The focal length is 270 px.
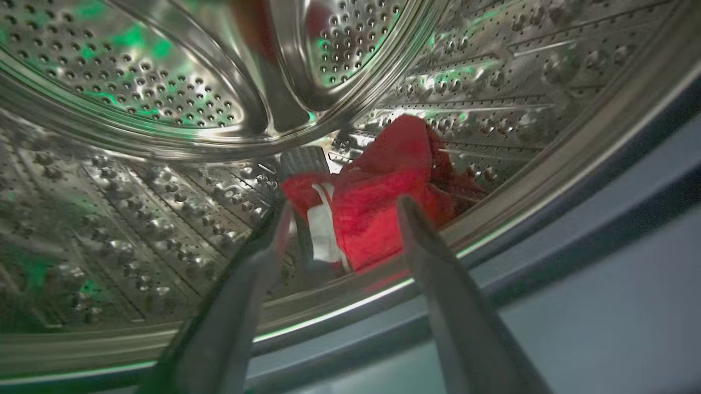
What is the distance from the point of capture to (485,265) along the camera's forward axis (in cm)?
14.6

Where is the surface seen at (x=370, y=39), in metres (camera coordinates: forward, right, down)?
(0.352, 0.029, -0.196)

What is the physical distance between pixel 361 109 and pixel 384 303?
292 mm

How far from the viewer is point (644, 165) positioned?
0.103 metres

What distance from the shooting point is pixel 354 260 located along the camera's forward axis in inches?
8.46

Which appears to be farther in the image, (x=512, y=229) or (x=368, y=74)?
(x=368, y=74)

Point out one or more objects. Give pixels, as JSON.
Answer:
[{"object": "steel drum", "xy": [137, 98]}]

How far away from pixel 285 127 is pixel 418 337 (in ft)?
1.039

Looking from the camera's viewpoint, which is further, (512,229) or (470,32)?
(470,32)

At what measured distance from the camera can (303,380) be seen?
0.155 metres

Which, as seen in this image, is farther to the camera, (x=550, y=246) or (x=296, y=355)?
(x=296, y=355)

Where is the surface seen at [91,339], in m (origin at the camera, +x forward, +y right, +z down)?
(0.139, -0.139, 0.082)

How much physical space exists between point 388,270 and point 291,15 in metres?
0.294

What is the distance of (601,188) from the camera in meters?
0.114

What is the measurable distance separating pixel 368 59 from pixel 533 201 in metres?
0.304

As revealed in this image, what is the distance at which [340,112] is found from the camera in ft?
1.301

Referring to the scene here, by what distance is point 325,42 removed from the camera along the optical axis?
341 mm

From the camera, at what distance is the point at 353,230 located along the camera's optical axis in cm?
22.2
